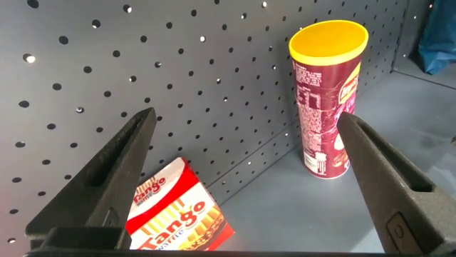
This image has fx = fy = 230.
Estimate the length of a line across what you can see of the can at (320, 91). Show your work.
Actual size ~ 20.6 cm
Opposite edges: (309, 170), (331, 20)
Apparent size = sqrt((331 - 309)**2 + (170 - 20)**2) = 152 px
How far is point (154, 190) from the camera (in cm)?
26.7
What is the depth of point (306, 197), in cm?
33.0
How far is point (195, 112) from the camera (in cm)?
27.4
